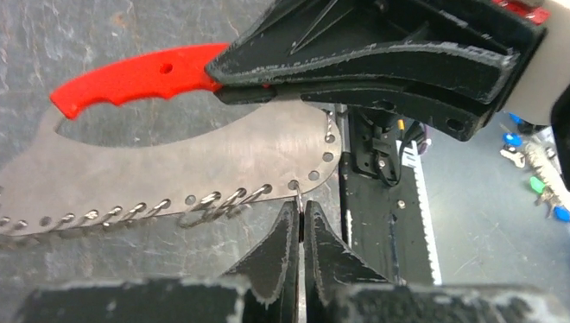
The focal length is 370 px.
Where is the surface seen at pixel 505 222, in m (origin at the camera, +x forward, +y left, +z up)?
(0.532, -0.327, -0.090)

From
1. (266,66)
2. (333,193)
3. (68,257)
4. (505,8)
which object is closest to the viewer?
(505,8)

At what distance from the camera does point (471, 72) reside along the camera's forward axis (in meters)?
0.134

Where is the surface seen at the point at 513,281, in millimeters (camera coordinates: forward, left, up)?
(480, -307, -161)

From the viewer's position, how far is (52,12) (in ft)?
1.201

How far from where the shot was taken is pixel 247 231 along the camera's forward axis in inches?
13.74

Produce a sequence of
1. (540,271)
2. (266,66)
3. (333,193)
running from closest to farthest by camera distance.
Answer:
(266,66) < (333,193) < (540,271)

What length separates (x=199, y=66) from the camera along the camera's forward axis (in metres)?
0.173

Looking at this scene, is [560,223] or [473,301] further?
[560,223]

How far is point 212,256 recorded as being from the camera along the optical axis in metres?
0.323

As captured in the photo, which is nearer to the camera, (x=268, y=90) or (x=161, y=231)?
(x=268, y=90)

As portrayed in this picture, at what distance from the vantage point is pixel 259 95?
167 millimetres

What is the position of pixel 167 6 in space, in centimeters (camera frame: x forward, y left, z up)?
(43.6, 13.5, 17.8)

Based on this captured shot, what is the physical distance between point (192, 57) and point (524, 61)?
0.460 ft

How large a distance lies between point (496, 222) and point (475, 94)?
0.462 meters

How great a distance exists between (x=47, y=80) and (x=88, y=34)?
0.224 feet

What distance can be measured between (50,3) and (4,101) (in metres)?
0.121

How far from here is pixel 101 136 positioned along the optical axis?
33.0cm

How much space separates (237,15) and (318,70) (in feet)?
1.209

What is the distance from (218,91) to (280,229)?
83mm

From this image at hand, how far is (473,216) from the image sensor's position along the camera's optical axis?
1.662ft

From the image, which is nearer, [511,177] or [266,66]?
[266,66]

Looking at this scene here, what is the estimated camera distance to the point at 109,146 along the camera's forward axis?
12.93 inches
